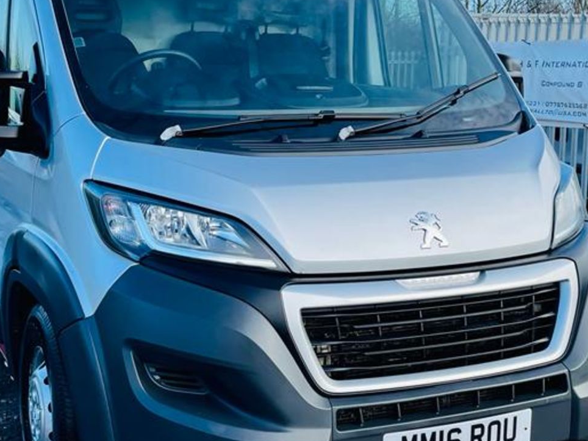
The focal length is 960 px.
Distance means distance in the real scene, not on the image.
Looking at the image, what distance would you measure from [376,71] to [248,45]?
22.0 inches

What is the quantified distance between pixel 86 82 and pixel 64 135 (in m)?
0.21

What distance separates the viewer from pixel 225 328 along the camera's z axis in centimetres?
274

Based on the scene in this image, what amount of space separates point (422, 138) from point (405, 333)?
2.42 feet

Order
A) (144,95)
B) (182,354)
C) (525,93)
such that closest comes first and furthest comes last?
(182,354), (144,95), (525,93)

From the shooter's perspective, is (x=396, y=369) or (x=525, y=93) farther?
(x=525, y=93)

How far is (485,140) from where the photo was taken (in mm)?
3426

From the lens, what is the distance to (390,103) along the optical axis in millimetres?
3635

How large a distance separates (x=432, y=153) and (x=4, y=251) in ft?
5.90

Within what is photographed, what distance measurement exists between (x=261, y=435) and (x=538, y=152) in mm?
1448

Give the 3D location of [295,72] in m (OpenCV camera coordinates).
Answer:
(0.01, -0.56, 3.64)

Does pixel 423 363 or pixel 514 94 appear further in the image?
pixel 514 94

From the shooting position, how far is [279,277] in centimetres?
282

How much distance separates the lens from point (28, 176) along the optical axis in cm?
357

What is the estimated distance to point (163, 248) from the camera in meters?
2.86

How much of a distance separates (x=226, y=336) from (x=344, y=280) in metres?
0.40

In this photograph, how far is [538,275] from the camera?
3114mm

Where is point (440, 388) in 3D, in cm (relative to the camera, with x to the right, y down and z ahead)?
(44, 51, 296)

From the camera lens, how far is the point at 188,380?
284 cm

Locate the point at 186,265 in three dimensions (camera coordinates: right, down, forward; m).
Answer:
(-0.32, 0.13, 2.85)

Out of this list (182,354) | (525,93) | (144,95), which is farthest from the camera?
(525,93)

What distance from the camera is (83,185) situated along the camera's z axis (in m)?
3.05

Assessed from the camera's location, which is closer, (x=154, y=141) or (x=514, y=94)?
(x=154, y=141)
